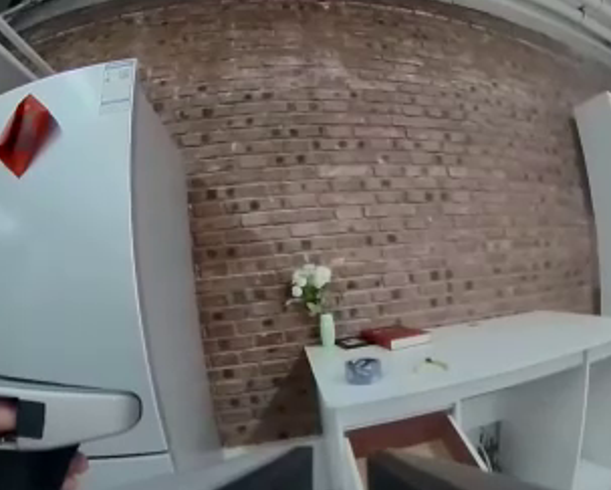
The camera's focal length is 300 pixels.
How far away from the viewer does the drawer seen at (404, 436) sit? About 656 mm.
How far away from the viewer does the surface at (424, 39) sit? About 1421 mm.
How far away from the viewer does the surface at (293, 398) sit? About 1112 mm.
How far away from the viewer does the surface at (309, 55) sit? About 1323 mm.
